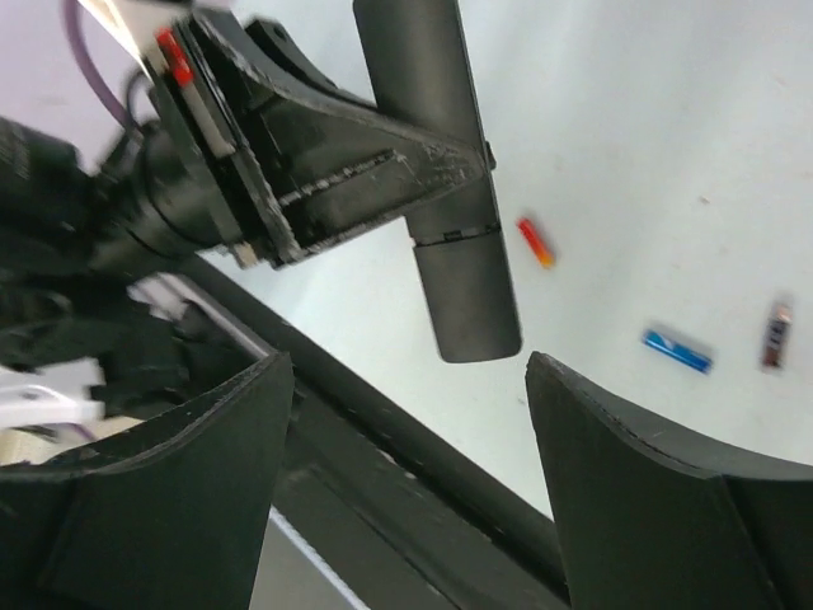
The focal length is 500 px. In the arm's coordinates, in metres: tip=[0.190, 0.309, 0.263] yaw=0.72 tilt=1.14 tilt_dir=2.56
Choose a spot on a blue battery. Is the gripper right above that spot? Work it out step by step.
Blue battery: pixel (656, 339)
Going straight down, the gripper lands at: (579, 382)
Error right in the picture ≈ 0.053 m
Error up in the picture ≈ 0.028 m
Picture right, in the arm's axes = (cos(yaw), sin(yaw)) = (cos(0.72), sin(0.72)) = (0.752, 0.659)
Picture up, in the arm's axes = (-sin(yaw), cos(yaw)) = (-0.659, 0.752)
Move = error right × picture right + error up × picture up = 0.053 × (0.752, 0.659) + 0.028 × (-0.659, 0.752) = (0.021, 0.056) m
Goal = tip + move = (0.190, 0.309) + (0.021, 0.056) = (0.211, 0.365) m
Distance to move = √(0.021² + 0.056²) = 0.060 m
Lined up (within 0.02 m)? 0.060 ≥ 0.02, so no
